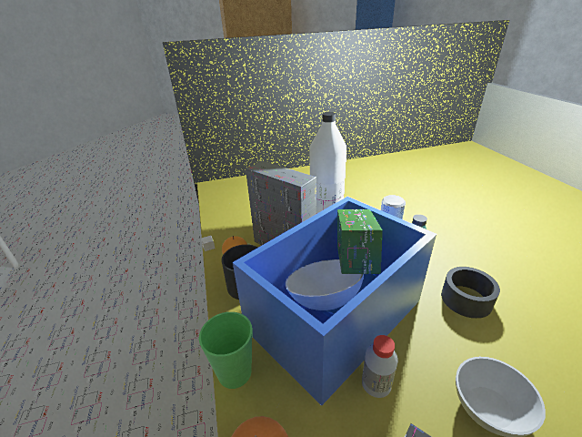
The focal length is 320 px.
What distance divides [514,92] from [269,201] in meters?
1.044

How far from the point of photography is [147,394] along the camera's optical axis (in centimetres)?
115.2

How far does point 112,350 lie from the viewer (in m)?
1.306

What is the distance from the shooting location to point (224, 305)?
68.0 cm

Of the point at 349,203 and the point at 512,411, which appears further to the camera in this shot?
the point at 349,203

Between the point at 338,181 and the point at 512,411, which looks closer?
the point at 512,411

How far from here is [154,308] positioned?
148.5 cm

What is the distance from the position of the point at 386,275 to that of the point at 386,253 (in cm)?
17.9

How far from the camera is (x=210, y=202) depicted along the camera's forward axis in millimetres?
1041

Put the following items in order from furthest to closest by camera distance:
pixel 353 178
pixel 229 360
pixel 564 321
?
1. pixel 353 178
2. pixel 564 321
3. pixel 229 360

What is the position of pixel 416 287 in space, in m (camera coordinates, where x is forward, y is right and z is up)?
(0.614, 0.236, -0.130)

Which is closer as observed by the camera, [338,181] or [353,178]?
[338,181]

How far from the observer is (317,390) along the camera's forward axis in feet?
1.607

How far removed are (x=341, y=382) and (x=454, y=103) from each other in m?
1.184

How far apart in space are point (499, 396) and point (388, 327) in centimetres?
18.6

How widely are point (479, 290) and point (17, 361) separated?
1.643 metres

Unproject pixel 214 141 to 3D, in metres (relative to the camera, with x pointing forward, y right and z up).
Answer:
(1.102, -0.261, 0.261)

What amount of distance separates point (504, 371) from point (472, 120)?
3.745ft

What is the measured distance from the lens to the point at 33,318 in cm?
146.2

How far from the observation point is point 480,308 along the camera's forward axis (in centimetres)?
61.3

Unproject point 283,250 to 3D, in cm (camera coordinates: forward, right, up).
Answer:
(59.5, -1.4, -5.9)

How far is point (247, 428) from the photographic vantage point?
41.3 centimetres

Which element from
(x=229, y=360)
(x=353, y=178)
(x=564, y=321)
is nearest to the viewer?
(x=229, y=360)
